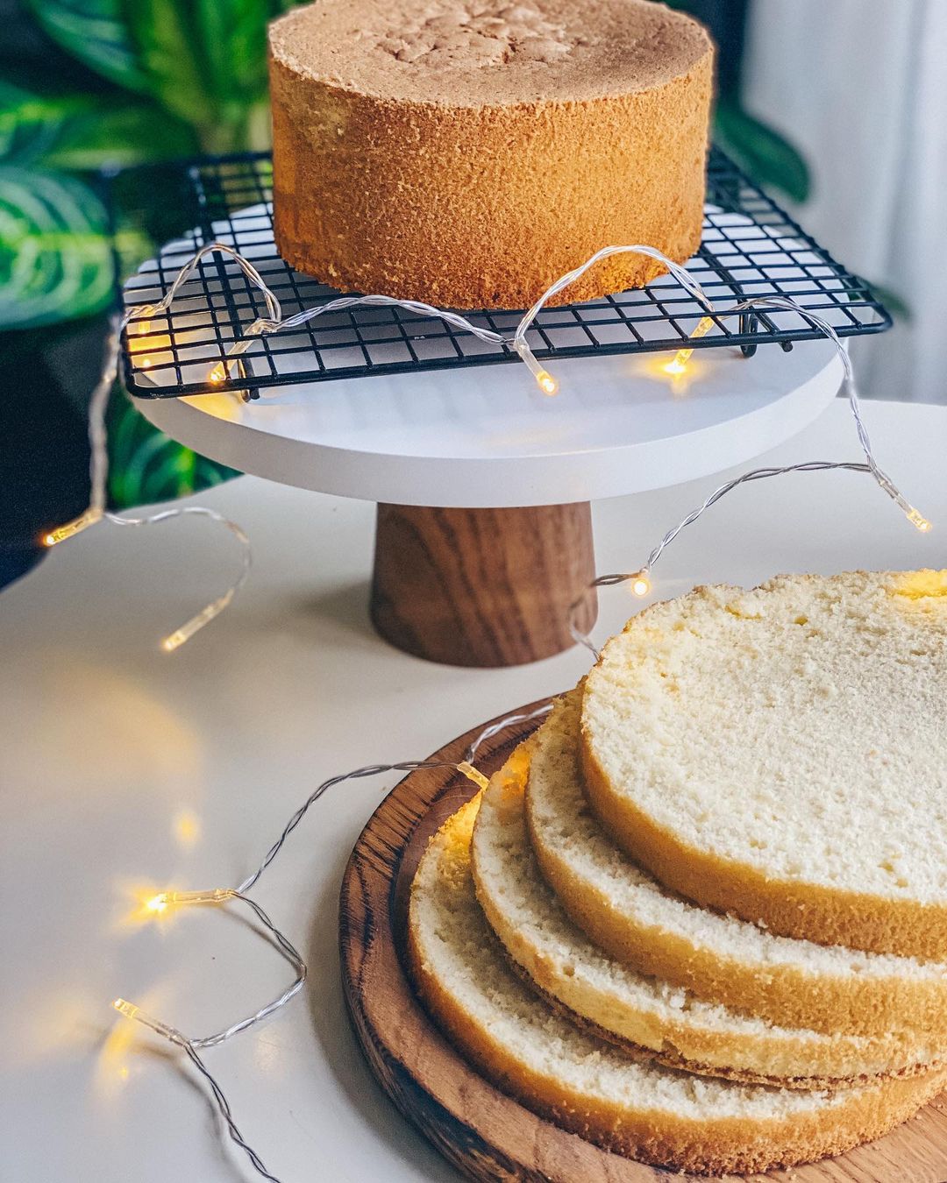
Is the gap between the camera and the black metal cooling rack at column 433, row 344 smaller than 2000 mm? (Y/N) Y
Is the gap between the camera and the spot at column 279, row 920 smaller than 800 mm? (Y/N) Y
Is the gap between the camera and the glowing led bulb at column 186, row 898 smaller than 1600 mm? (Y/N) Y
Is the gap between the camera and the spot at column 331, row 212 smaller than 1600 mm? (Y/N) Y
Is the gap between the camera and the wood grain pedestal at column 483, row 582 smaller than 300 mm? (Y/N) N
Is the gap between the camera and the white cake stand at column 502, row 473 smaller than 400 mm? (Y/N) N
